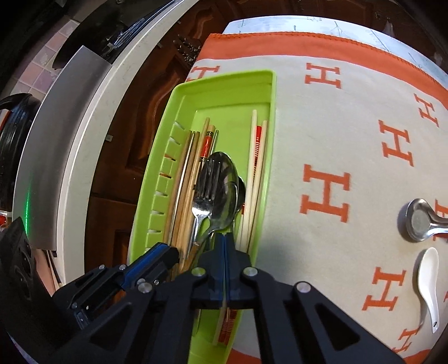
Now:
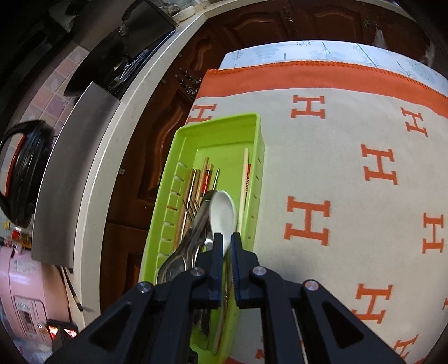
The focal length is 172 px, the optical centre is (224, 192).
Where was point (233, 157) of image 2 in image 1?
[239, 119]
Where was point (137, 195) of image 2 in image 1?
[126, 165]
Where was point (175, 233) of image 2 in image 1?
[168, 205]
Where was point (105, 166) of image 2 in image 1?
[90, 131]
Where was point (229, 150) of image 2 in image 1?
[234, 111]
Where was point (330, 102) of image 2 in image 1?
[346, 75]
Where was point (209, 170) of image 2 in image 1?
[210, 132]
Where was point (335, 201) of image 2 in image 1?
[355, 174]
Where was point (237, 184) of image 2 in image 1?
[244, 147]
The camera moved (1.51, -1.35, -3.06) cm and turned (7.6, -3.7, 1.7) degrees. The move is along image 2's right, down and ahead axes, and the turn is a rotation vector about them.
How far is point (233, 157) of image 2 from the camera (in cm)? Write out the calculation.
Match in image 1: (239, 119)
Lens distortion: too large to triangulate
Depth ≈ 21.6 cm
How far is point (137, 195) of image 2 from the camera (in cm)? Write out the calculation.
Match in image 1: (126, 165)
Lens distortion: too large to triangulate
Depth ≈ 30.6 cm
